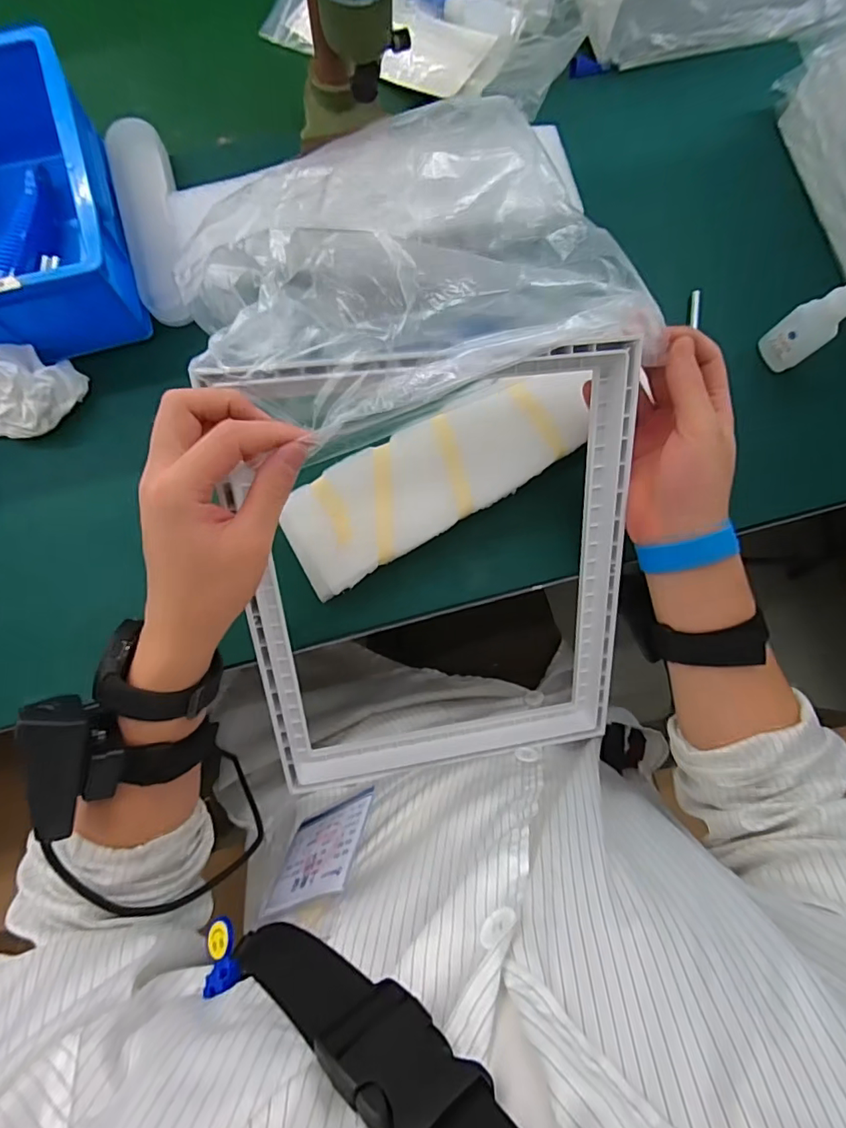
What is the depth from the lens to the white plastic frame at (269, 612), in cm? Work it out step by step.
Edge pixels: (523, 362), (523, 748)
Physical size across the view ~ 27.7 cm
Apparent size = 748 - 362 = 386 px
Focal length ~ 520 px
Distance from the camera = focal length * physical size / apparent size = 520 * 27.7 / 386 = 37.3 cm
